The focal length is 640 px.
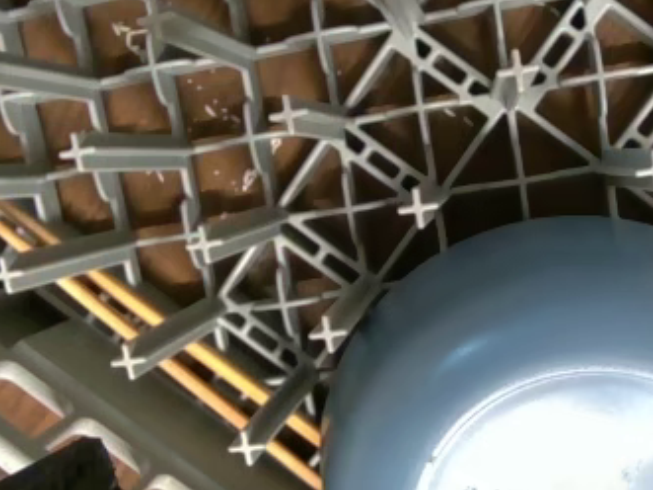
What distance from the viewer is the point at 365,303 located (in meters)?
0.274

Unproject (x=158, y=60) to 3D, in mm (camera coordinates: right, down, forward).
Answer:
(-73, -82, 301)

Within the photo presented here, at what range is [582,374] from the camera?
7.26 inches

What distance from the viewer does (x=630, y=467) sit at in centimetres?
18.8

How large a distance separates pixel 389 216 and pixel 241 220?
65 mm

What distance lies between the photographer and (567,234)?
0.215 meters

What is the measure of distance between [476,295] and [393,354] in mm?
35

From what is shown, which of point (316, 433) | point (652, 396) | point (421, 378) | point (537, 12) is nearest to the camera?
point (652, 396)

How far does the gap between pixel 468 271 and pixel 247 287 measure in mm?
128

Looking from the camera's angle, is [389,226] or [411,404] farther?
[389,226]

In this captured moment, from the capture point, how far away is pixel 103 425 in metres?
0.279

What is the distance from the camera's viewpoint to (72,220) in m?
0.335

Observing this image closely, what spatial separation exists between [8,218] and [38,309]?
4.6cm

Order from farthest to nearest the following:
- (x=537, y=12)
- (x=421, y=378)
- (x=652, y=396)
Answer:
1. (x=537, y=12)
2. (x=421, y=378)
3. (x=652, y=396)

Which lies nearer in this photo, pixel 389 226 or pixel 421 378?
pixel 421 378

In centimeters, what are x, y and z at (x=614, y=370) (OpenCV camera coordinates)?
(8.7, 3.8, 18.2)

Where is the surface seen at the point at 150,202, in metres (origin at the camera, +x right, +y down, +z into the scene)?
(-0.083, -0.020, 0.323)

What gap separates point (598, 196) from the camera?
269 millimetres

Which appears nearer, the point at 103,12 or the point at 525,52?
the point at 525,52

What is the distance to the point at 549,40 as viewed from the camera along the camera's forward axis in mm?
256

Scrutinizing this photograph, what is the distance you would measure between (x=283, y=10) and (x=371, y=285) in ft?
0.420

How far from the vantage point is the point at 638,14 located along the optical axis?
25.5 centimetres

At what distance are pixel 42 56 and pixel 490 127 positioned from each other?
0.701 ft
